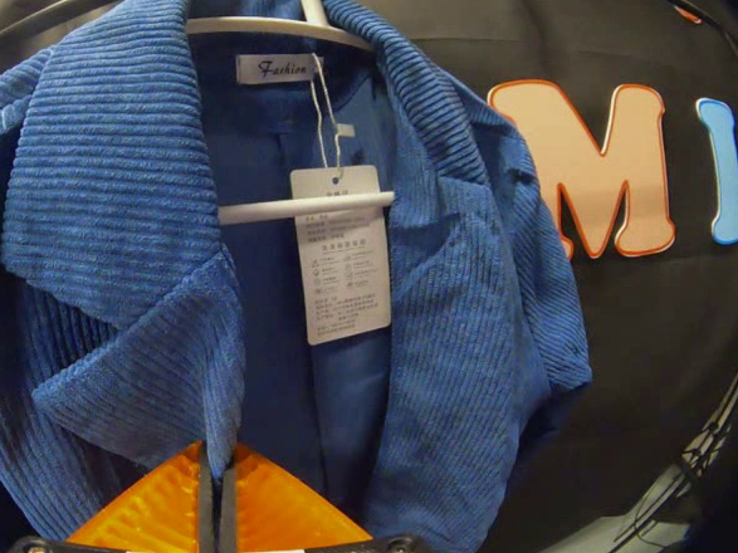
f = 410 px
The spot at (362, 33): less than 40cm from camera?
Yes
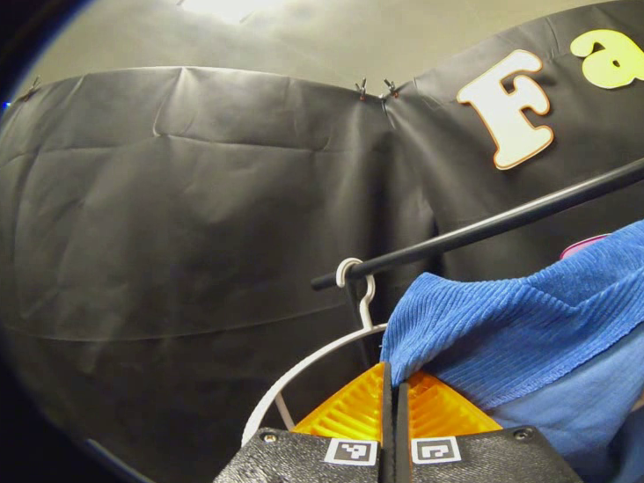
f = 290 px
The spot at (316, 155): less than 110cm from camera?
Yes
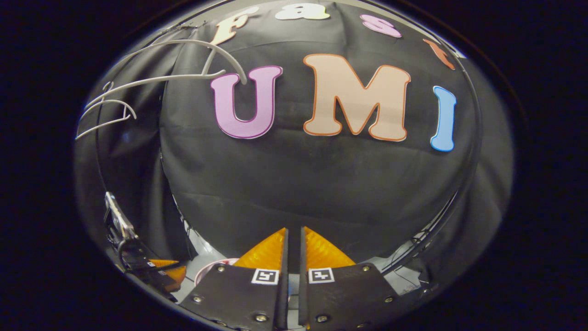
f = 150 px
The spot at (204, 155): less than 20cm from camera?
No
